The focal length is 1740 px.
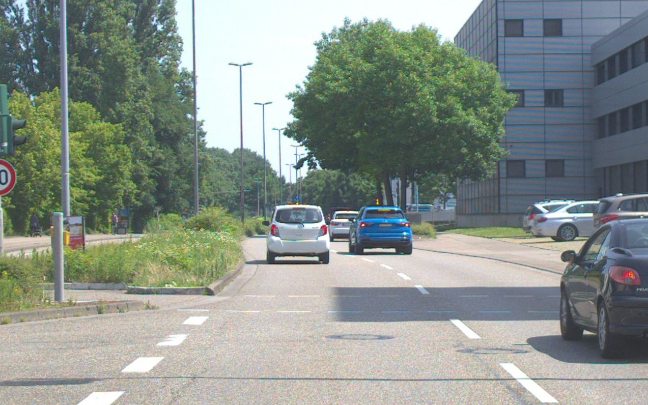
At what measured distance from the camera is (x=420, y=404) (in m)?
13.4

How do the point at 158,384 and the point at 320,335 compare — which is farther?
the point at 320,335

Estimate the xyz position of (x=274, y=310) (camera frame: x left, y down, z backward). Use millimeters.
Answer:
(712, 1540, -24993)

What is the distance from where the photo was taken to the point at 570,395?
1397 centimetres

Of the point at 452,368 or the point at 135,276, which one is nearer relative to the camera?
the point at 452,368

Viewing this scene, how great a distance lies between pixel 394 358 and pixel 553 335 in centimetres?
350

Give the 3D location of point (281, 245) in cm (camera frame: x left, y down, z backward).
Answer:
(107, 108, -4440)

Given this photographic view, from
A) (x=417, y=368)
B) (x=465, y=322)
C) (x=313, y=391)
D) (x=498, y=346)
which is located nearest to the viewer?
(x=313, y=391)

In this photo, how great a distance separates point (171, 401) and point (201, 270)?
17890mm

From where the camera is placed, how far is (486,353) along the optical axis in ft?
59.2

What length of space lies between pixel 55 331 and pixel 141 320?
2014mm

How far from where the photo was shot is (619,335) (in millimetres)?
17055

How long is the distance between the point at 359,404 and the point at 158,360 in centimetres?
410

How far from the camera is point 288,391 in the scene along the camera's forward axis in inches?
555

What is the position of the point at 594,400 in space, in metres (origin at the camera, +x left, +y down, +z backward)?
(-2.11, 1.53, -13.52)

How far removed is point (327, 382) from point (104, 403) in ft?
7.69

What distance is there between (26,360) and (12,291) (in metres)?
5.85

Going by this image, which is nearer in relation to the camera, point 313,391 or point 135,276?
point 313,391

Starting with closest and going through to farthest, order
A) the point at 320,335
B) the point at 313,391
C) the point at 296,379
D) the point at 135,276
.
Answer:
1. the point at 313,391
2. the point at 296,379
3. the point at 320,335
4. the point at 135,276

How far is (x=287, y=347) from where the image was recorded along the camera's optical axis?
61.2 ft

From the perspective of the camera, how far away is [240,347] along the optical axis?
60.8 feet

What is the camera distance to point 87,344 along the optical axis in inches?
757

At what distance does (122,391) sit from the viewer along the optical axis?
46.3ft
